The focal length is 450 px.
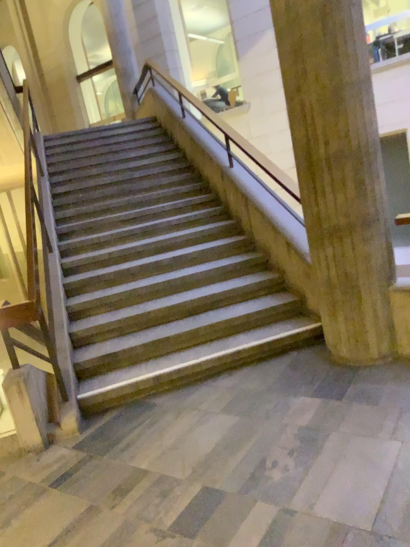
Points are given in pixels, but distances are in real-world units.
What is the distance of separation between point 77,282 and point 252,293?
1.65 m

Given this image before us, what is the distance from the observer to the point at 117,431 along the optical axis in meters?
2.87

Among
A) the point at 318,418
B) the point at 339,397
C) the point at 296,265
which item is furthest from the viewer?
the point at 296,265

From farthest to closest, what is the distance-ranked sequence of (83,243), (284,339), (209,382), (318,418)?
(83,243), (284,339), (209,382), (318,418)

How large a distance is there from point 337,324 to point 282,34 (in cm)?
192

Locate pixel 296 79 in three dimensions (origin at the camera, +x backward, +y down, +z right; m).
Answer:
(-2.81, -1.17, 0.58)

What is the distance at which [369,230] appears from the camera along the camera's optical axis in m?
2.92

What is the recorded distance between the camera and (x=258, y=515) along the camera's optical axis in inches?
76.4

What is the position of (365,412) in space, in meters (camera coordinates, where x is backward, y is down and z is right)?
(-2.51, 0.81, 0.90)

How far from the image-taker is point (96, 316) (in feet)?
12.8

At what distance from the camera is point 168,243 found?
15.8 ft

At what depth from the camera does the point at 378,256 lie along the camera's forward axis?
2.93 meters

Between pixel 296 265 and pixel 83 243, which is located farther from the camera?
pixel 83 243

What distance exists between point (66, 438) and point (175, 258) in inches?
84.4

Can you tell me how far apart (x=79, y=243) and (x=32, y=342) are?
1755 mm

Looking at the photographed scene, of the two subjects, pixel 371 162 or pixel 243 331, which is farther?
pixel 243 331

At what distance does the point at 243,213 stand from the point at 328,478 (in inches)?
122

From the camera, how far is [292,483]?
208 cm

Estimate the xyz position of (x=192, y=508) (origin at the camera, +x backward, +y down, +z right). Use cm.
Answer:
(-206, 110, -5)

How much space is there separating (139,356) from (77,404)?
620mm

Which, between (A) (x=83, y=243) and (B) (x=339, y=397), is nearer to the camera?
(B) (x=339, y=397)

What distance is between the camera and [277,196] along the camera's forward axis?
421 cm

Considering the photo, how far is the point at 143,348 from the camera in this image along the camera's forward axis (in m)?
3.65
